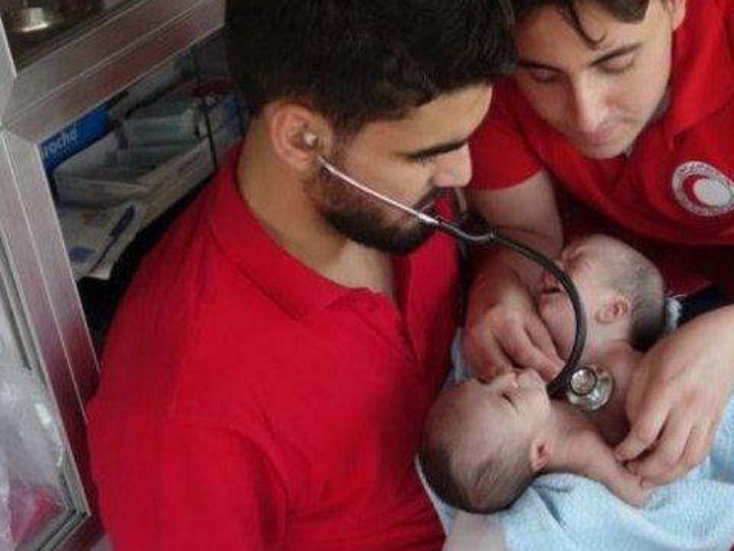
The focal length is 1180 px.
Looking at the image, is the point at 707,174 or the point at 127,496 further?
the point at 707,174

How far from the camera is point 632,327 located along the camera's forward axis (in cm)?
145

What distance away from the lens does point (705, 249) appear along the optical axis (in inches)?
65.9

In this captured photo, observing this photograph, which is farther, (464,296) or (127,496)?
(464,296)

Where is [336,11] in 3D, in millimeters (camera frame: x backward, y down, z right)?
(-1008, -224, -25)

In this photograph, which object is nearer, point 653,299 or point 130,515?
point 130,515

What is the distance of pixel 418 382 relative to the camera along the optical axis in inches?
50.9

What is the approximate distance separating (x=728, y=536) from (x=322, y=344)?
498 millimetres

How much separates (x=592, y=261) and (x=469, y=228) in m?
0.17

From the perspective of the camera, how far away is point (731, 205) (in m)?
1.50

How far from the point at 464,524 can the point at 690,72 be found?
1.98ft

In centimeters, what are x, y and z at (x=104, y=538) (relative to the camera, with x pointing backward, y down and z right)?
(-127, 27, -27)

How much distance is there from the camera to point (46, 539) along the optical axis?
1.22 meters

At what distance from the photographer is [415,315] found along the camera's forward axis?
132cm

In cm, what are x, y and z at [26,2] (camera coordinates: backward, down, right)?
(-120, -27, -33)

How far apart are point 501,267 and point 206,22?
453mm

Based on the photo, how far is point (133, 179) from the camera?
4.64 ft

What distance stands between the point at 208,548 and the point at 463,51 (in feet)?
1.62

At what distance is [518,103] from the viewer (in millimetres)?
1489

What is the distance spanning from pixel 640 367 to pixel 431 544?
307mm

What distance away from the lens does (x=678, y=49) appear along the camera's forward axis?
1408 millimetres
